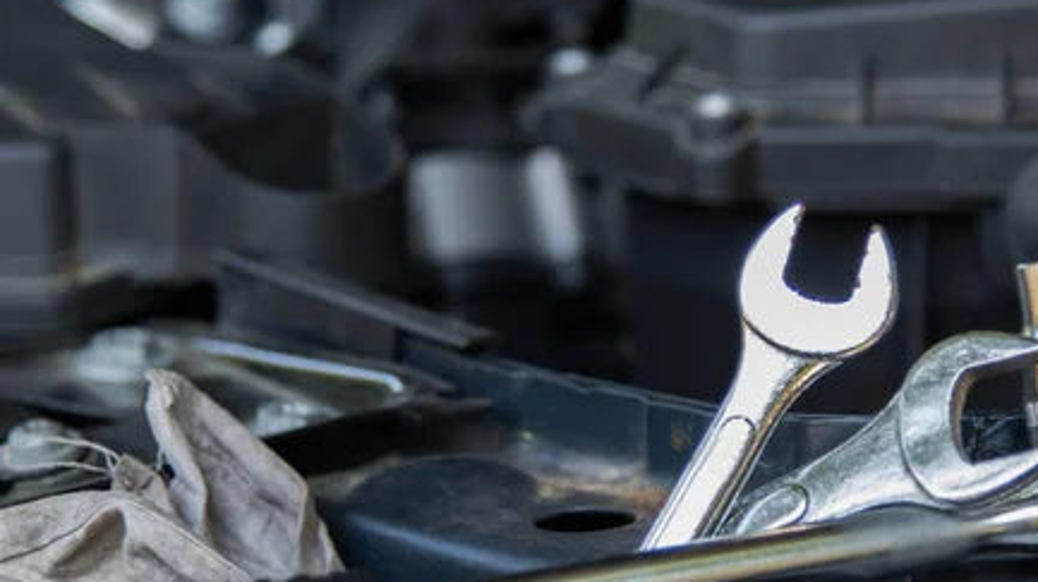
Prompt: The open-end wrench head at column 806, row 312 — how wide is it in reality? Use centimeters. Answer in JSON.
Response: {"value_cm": 3.6}

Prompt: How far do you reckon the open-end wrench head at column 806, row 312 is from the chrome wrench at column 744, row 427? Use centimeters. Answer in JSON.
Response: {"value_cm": 3.0}

